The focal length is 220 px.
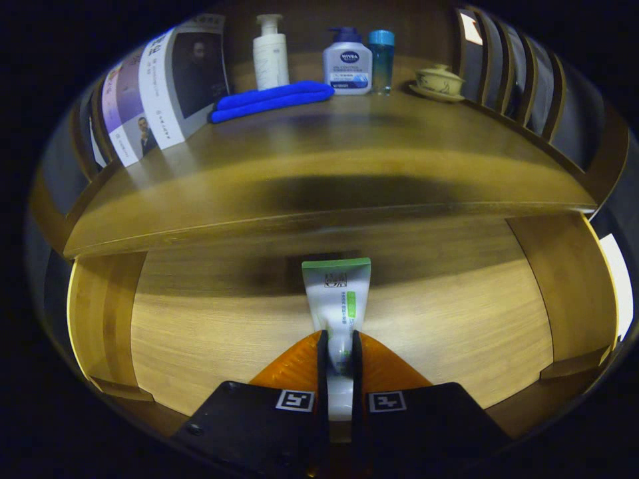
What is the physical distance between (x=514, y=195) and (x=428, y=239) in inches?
4.73

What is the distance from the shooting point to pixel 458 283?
16.5cm

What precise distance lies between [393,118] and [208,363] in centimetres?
29.1

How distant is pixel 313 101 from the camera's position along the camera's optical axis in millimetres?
191

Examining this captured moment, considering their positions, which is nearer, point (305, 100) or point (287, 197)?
point (287, 197)

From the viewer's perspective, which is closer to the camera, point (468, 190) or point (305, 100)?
point (468, 190)

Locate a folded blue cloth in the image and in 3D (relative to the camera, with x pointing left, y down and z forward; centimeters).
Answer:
[271,100], at (5.6, -16.7, 18.1)

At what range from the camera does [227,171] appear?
0.365 feet

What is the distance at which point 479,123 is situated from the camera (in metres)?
0.161

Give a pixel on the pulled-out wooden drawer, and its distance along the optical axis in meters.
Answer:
[446, 319], 0.147 meters

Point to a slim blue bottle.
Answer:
(382, 60)

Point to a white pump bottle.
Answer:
(269,53)

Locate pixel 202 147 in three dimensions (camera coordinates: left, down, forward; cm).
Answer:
(10.0, -8.7, 14.6)

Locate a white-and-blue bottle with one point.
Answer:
(347, 63)

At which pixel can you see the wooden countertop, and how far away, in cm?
(341, 166), 10.1 cm

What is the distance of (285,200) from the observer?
8.8 cm

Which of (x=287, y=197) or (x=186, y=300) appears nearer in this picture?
(x=287, y=197)

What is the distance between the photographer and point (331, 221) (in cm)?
8.4

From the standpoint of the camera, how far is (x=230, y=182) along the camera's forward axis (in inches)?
4.06

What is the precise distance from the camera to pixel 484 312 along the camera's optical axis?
5.63 inches

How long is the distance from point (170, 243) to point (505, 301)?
0.865 ft

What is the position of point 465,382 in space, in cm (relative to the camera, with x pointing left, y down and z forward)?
(-11.3, 13.3, 10.7)

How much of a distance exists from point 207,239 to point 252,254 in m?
0.121
